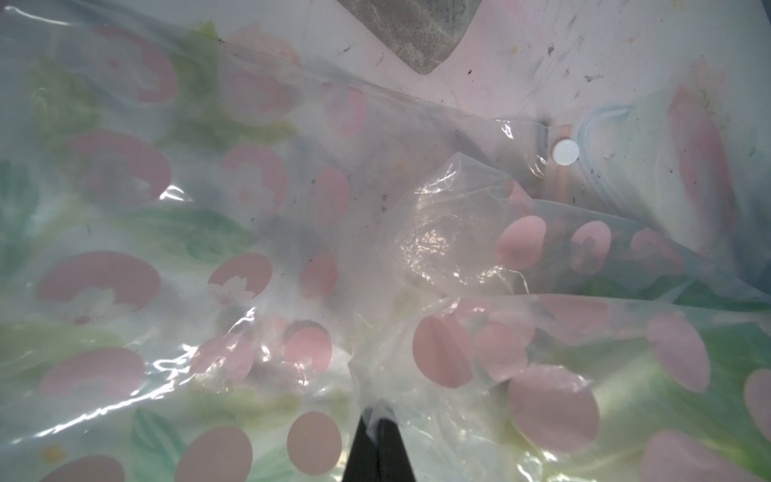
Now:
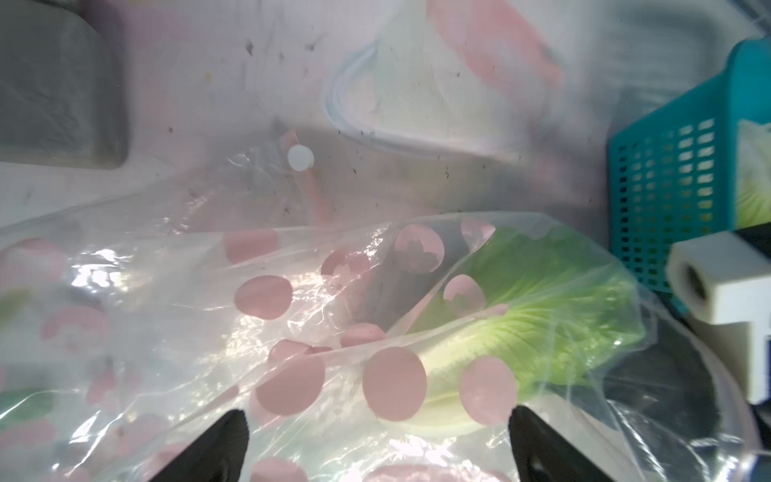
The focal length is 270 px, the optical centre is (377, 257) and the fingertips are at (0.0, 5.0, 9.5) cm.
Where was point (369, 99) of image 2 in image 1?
[608, 147]
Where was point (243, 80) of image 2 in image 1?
[534, 70]
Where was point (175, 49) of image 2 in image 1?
[504, 15]
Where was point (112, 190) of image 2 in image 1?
[406, 89]
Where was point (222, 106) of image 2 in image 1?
[512, 79]
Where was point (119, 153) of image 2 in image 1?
[432, 67]
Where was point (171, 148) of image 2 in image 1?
[461, 86]
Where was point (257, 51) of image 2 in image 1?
[554, 55]
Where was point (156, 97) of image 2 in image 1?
[473, 39]
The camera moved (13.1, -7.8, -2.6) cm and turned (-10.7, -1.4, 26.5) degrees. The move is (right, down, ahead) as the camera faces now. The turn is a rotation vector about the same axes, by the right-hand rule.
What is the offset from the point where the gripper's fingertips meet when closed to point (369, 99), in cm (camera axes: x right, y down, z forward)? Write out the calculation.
Match in image 1: (608, 147)
Lens distortion: small
Without the rotation = (608, 147) rotated by (10.7, 1.4, -26.5) degrees = (555, -33)
Shift in x = 555 - 369 = 186 px
Pixels from centre = 555 - 377 = 178 px
Depth = (focal length · move right - pixels from centre · move ahead) / shift = (270 · 13.1 - 178 · (-2.6)) / 186 = (3537 - (-462.8)) / 186 = 3999.8 / 186 = 21.5 cm
Right of the camera ≈ -0.6 cm
Down from the camera ≈ -11.8 cm
From the fingertips = (right, down, depth) - fingertips = (-0.6, -11.8, 21.5) - (0.0, 5.0, 9.5) = (-0.6, -16.8, 12.0) cm
Is that point where the fingertips would close? no
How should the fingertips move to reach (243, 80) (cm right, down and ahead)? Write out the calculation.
Match in image 1: (534, 70)
Lens distortion: small
Without the rotation = (534, 70) rotated by (10.7, 1.4, -26.5) degrees = (440, -87)
Shift in x = 440 - 243 = 197 px
Pixels from centre = 440 - 377 = 63 px
Depth = (focal length · move right - pixels from centre · move ahead) / shift = (270 · 13.1 - 63 · (-2.6)) / 197 = (3537 - (-163.8)) / 197 = 3700.8 / 197 = 18.8 cm
Right of the camera ≈ -9.3 cm
Down from the camera ≈ -11.6 cm
From the fingertips = (right, down, depth) - fingertips = (-9.3, -11.6, 18.8) - (0.0, 5.0, 9.5) = (-9.3, -16.6, 9.3) cm
Is that point where the fingertips would close? no
